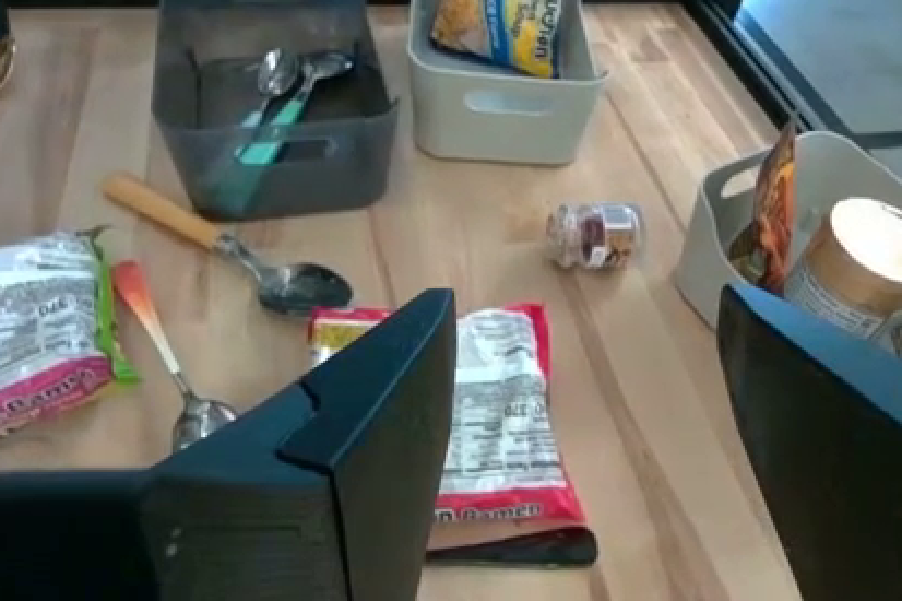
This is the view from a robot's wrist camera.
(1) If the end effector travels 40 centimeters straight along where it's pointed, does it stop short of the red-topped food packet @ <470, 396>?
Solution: no
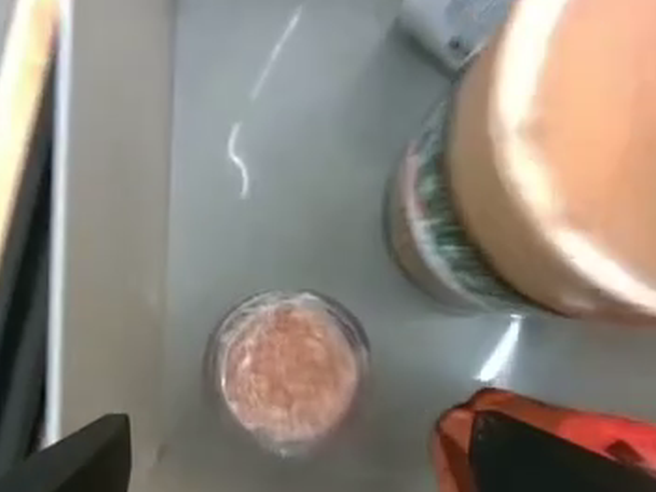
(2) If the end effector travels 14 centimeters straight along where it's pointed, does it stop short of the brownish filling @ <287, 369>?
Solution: no
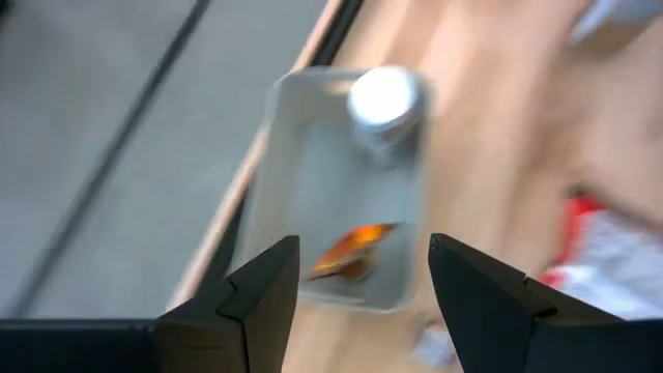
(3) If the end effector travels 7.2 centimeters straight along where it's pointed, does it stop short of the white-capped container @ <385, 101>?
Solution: yes
